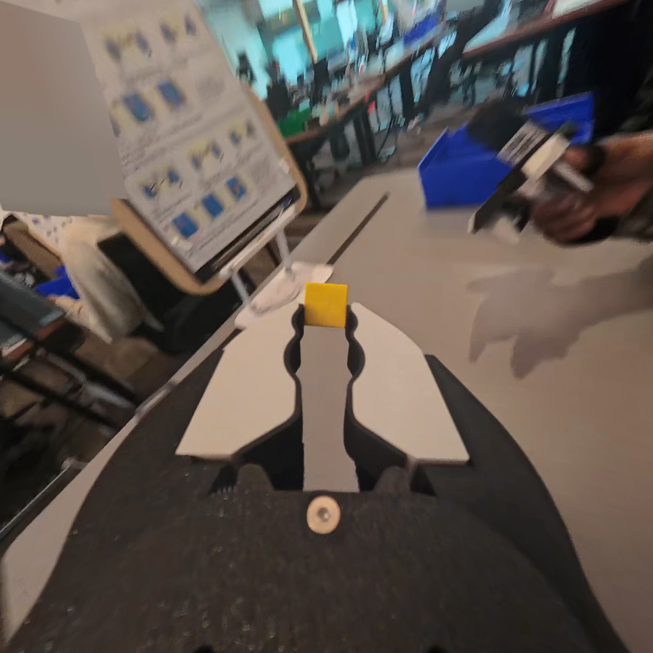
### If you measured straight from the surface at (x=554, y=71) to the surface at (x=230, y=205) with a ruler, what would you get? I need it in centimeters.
188.0

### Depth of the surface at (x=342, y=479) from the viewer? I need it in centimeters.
32.8

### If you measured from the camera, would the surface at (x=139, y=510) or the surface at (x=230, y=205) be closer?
surface at (x=139, y=510)

